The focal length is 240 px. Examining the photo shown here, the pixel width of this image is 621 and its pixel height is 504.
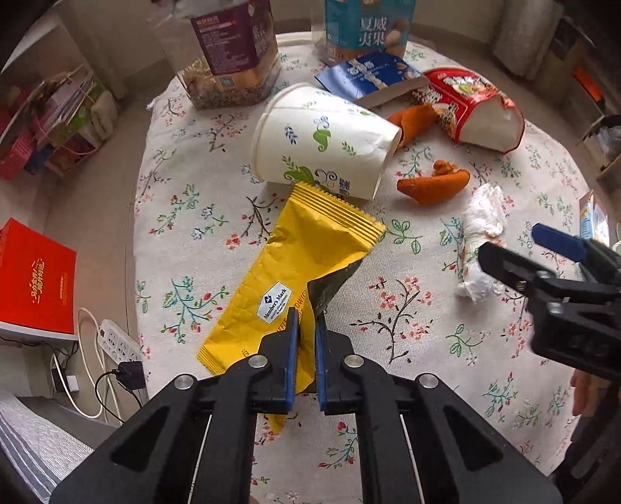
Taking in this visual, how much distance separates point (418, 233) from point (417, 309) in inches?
2.05

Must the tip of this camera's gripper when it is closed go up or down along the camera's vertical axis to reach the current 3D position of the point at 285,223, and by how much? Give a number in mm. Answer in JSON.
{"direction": "up", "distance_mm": 54}

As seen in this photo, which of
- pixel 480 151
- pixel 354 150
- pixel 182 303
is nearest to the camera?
pixel 354 150

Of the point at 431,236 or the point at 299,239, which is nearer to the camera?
the point at 299,239

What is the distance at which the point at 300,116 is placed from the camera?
0.418ft

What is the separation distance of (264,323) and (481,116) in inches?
9.45

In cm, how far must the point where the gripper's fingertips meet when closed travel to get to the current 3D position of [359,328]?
3.6

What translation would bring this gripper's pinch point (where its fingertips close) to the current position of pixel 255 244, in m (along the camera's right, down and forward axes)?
(-0.033, -0.043, 0.029)

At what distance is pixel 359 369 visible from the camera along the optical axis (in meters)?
0.073

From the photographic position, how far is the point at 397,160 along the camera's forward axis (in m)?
0.173

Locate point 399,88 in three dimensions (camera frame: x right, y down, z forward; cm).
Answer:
(8.8, -15.8, 17.1)

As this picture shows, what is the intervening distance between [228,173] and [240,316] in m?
0.116

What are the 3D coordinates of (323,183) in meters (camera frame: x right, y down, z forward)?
(0.011, -0.045, 0.142)

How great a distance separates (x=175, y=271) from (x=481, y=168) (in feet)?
0.913

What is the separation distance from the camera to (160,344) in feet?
0.461

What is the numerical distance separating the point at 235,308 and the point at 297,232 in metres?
0.056

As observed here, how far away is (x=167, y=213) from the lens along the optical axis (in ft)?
0.564

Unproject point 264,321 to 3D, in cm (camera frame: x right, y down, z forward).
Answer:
(-2.2, 3.5, 12.5)

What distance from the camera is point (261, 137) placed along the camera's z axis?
0.136m

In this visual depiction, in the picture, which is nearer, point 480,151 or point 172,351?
point 172,351

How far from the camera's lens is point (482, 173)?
168mm

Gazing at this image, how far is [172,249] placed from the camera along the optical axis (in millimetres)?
161

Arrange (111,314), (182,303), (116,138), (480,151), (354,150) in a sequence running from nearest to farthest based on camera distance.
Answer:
(354,150) < (182,303) < (480,151) < (111,314) < (116,138)

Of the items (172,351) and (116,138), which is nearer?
(172,351)

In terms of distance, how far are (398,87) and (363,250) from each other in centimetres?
17.7

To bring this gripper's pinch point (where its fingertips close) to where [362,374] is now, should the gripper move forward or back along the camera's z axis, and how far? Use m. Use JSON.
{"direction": "back", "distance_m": 0.060}

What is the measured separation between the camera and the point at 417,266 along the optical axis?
148mm
